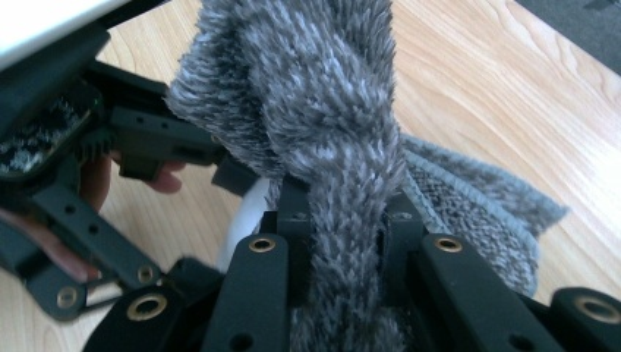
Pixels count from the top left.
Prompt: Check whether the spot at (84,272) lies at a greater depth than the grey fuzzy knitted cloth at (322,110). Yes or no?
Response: yes

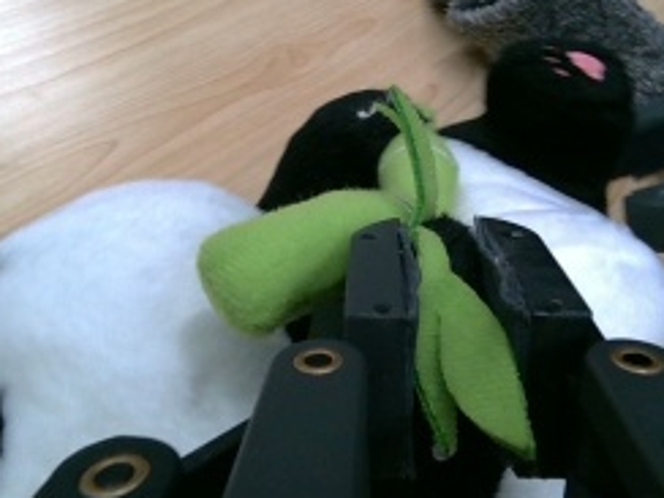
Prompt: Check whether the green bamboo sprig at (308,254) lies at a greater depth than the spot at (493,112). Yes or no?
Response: no

